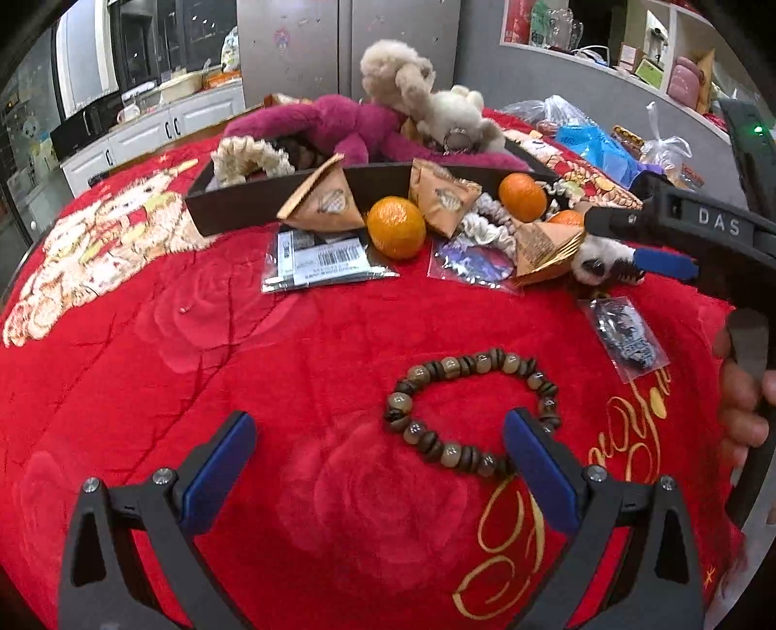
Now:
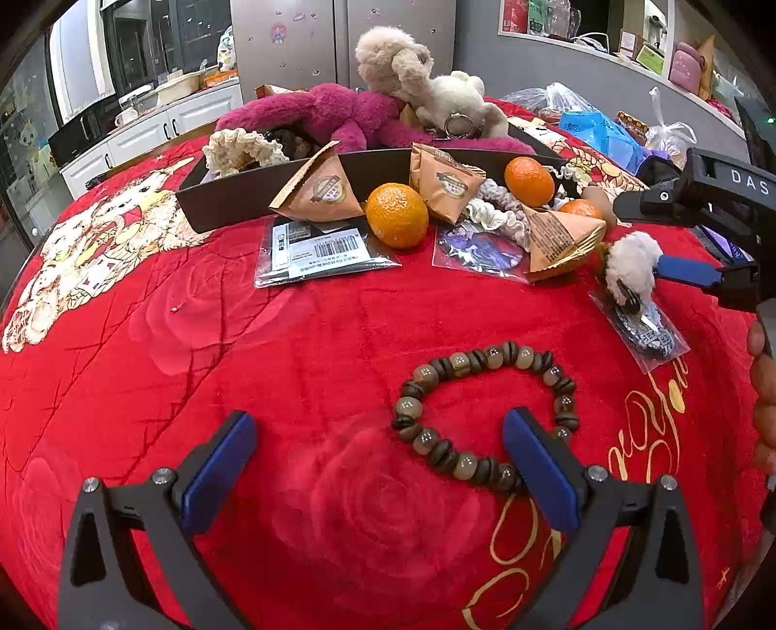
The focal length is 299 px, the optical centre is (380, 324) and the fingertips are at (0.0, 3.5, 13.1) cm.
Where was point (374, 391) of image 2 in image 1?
[373, 391]
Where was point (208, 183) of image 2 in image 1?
[217, 190]
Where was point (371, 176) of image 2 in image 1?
[372, 189]
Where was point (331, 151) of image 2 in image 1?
[335, 165]
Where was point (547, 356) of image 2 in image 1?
[531, 362]
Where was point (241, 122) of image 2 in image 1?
[249, 130]
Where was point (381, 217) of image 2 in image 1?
[382, 230]
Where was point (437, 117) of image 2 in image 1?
[437, 131]
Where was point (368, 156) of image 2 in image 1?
[371, 171]
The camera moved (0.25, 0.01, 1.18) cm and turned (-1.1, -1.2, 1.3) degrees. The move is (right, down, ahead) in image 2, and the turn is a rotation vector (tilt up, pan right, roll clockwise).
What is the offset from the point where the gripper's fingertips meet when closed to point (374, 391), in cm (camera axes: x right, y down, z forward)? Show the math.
In image 1: (373, 391)
Lens distortion: small
Corrected for the turn = (373, 391) rotated by (1.1, 1.2, -1.3) degrees = (381, 385)
Disparity in x = 381 - 374 = 7 px, too small to triangulate
Depth by eye ~ 11.7 cm
Right of the camera = (x - centre x) * depth / focal length = (374 - 380) * 11.7 / 299 = -0.2 cm
Down from the camera = (y - centre y) * depth / focal length = (391 - 324) * 11.7 / 299 = 2.6 cm
From the fingertips = (right, down, depth) - fingertips = (-0.2, 2.6, 11.7) - (0.0, 3.5, 13.1) = (-0.2, -0.9, -1.4) cm
Would the fingertips close on that exact spot? maybe
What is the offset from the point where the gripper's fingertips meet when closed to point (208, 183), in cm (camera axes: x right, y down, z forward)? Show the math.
In image 1: (217, 190)
Lens distortion: too large to triangulate
Depth by eye ~ 15.9 cm
Right of the camera ~ -11.5 cm
Down from the camera ~ -9.4 cm
From the fingertips = (right, down, depth) - fingertips = (-11.5, -9.4, 15.9) - (0.0, 3.5, 13.1) = (-11.5, -12.9, 2.8) cm
Would the fingertips close on that exact spot? no
